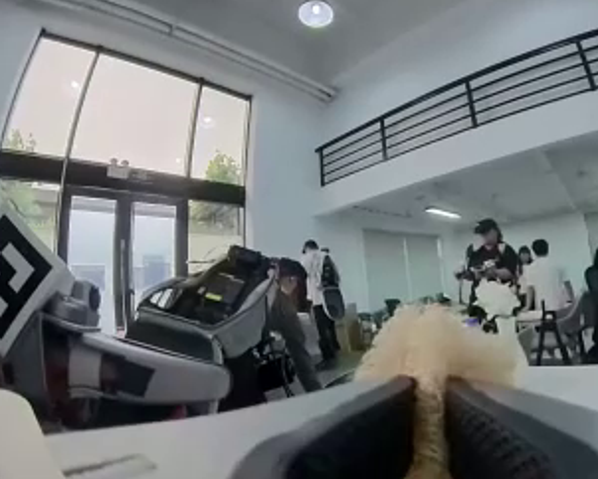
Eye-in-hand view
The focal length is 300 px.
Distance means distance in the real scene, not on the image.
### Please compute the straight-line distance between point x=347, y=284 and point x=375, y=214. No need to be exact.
156 cm

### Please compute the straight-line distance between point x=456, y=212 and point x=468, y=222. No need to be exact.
66 cm

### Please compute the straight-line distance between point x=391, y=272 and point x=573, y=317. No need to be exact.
429 cm

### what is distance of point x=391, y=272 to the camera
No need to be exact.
581 cm

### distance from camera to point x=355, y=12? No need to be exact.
440 cm

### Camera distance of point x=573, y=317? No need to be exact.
153 cm

